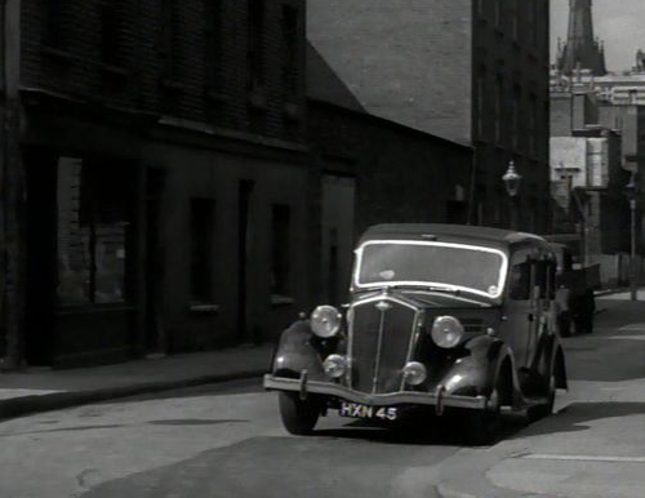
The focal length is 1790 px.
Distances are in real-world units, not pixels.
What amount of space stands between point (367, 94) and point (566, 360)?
18.7 meters

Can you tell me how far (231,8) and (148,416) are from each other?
49.8ft

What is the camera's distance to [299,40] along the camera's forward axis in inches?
1433

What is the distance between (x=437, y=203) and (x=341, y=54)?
541cm

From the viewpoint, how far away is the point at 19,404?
18.9m

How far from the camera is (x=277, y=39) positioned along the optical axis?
115ft

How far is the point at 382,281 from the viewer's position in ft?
57.4

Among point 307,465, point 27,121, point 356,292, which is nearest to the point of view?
point 307,465

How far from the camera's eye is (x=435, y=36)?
48278 millimetres

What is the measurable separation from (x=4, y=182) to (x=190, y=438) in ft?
27.2

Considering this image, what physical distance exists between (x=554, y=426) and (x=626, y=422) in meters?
0.75

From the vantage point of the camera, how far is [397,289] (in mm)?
17210

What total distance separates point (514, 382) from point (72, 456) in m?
4.32

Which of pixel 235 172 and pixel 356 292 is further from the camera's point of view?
pixel 235 172

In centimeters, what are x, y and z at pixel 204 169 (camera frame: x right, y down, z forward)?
(-205, -137, 3110)

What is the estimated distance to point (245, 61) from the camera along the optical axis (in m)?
33.3

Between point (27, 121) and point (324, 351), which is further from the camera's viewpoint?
point (27, 121)

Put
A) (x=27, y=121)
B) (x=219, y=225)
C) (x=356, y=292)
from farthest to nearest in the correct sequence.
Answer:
1. (x=219, y=225)
2. (x=27, y=121)
3. (x=356, y=292)

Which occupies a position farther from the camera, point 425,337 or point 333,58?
point 333,58

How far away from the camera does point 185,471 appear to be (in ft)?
44.6

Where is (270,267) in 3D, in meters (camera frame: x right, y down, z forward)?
(-1.01, 0.36, 34.62)

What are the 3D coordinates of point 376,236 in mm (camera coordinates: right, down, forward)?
(537, -123, 17962)

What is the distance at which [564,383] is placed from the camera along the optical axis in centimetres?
1982
